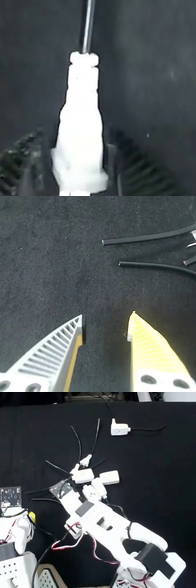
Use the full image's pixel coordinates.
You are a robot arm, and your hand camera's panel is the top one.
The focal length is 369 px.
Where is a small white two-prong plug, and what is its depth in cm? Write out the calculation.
Position in the image: (80, 111)
Edge pixels: (56, 141), (102, 137)
Apparent size = sqrt((102 - 56)^2 + (141 - 137)^2) = 46 px
Real size: about 1.5 cm
Depth = focal length * real size / apparent size = 369 * 1.5 / 46 = 12.0 cm
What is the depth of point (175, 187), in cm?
9.9
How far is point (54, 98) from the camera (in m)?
0.125
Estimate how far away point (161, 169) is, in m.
0.106
